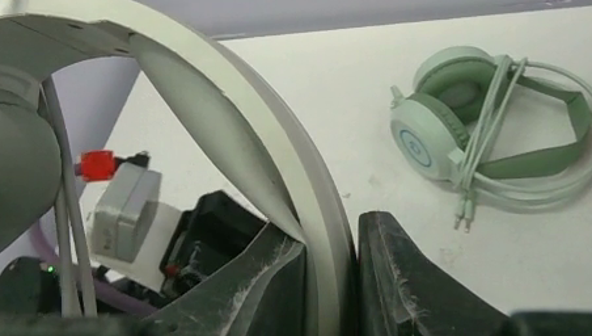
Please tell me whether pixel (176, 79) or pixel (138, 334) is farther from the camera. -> pixel (176, 79)
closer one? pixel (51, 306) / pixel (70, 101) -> pixel (51, 306)
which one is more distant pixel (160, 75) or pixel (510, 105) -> pixel (510, 105)
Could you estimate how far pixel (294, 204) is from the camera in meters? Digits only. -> 0.121
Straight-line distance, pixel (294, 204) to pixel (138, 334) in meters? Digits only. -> 0.087
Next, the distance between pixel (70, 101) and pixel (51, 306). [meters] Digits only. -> 0.651
